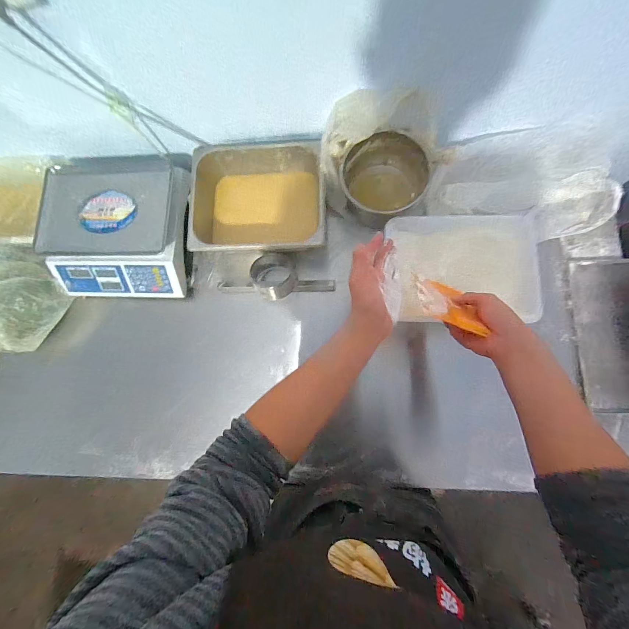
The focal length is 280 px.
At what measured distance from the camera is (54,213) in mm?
673

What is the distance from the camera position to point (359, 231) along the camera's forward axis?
0.733 m

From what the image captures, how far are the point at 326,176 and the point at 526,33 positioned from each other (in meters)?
0.461

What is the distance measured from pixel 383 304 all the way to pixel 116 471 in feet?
2.560

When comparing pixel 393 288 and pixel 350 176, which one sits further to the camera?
pixel 350 176

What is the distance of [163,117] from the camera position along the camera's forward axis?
645 millimetres

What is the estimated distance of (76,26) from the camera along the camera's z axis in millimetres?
462

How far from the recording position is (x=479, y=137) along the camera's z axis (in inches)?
26.18

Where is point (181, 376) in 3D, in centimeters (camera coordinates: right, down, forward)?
(-35.6, 16.6, 75.2)

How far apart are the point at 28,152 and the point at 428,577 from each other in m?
1.234

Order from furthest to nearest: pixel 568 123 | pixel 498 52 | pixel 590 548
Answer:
1. pixel 568 123
2. pixel 498 52
3. pixel 590 548

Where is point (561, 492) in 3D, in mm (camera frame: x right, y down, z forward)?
(277, 200, 315)

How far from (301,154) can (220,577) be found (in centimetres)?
76.3

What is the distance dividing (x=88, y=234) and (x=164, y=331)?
292 mm

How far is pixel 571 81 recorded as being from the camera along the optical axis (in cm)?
61.1

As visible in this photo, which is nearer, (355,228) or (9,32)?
(9,32)

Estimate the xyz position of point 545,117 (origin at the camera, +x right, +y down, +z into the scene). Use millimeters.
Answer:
(523, -446, 636)

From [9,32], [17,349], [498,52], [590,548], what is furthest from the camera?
[17,349]

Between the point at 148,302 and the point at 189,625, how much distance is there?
28.09 inches

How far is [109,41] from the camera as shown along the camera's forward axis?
0.502m

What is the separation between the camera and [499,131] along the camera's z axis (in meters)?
0.656

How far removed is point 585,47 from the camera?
0.599 metres

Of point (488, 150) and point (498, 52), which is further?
point (488, 150)
